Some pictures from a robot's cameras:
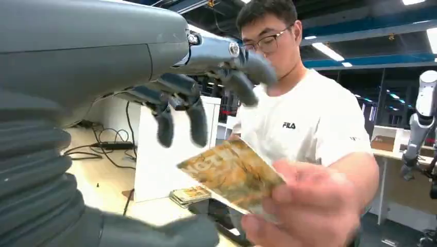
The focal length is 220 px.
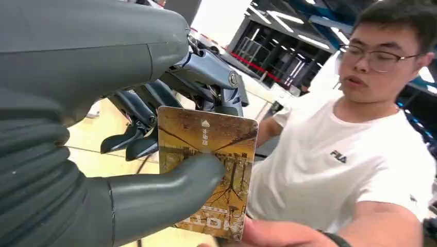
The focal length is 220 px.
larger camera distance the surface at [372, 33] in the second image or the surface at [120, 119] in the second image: The surface at [120, 119] in the second image
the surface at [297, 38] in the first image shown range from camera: 62.6cm
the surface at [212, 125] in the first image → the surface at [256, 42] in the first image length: 25.9cm
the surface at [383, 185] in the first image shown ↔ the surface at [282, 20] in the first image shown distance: 227.9cm
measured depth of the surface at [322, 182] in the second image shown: 55.0cm
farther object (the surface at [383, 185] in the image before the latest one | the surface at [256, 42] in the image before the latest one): The surface at [383, 185] in the image before the latest one
